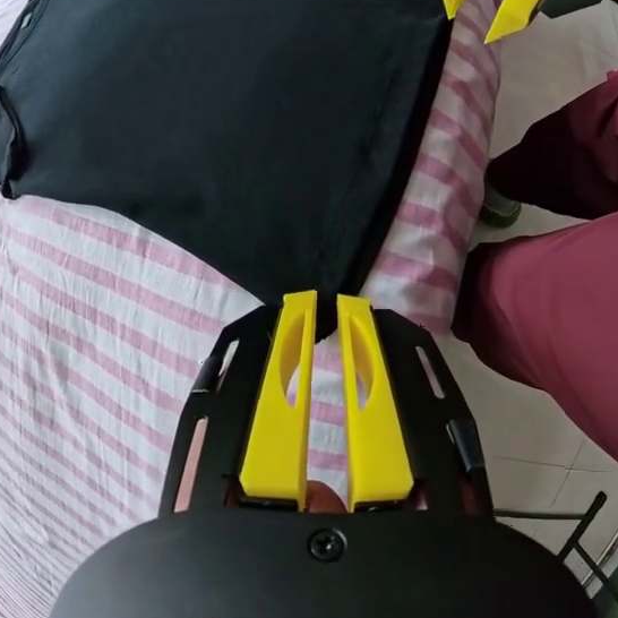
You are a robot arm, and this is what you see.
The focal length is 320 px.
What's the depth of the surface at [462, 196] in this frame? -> 0.213 meters.
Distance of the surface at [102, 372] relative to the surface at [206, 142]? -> 0.216 meters.
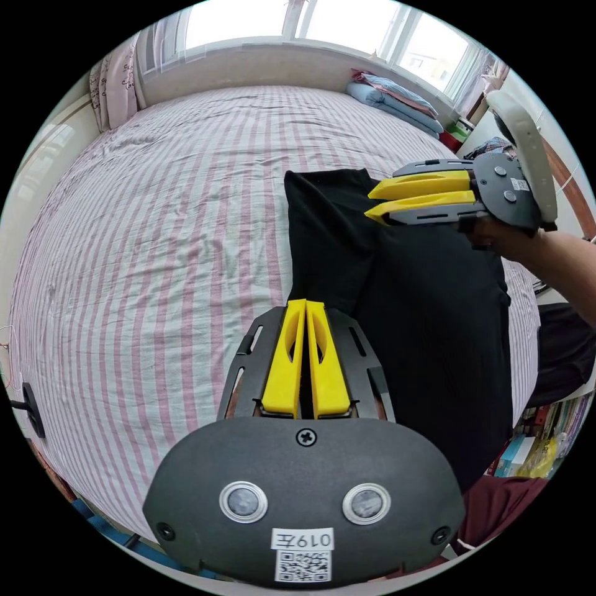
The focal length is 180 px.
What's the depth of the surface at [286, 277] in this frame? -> 0.209 meters.
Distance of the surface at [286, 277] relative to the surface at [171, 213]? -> 0.221 meters.
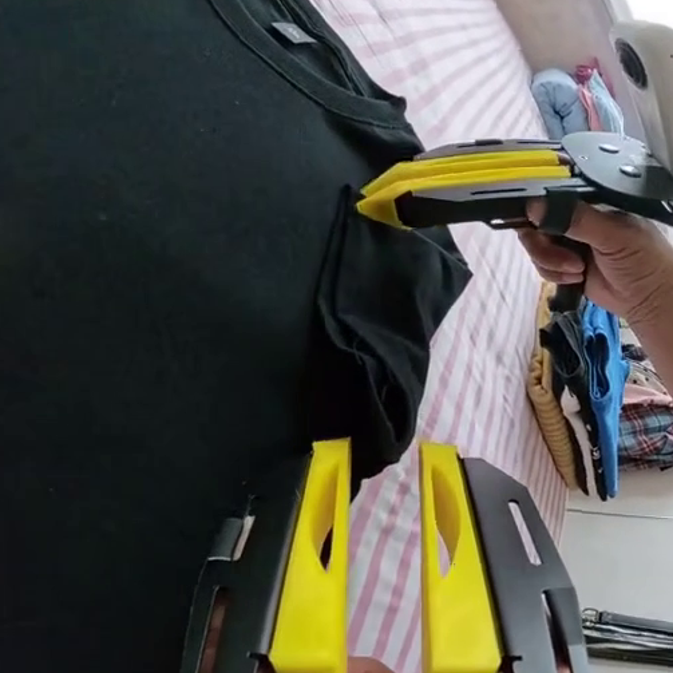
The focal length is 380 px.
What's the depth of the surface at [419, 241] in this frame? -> 0.293 meters.
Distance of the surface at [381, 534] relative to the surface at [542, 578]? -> 0.196 meters.
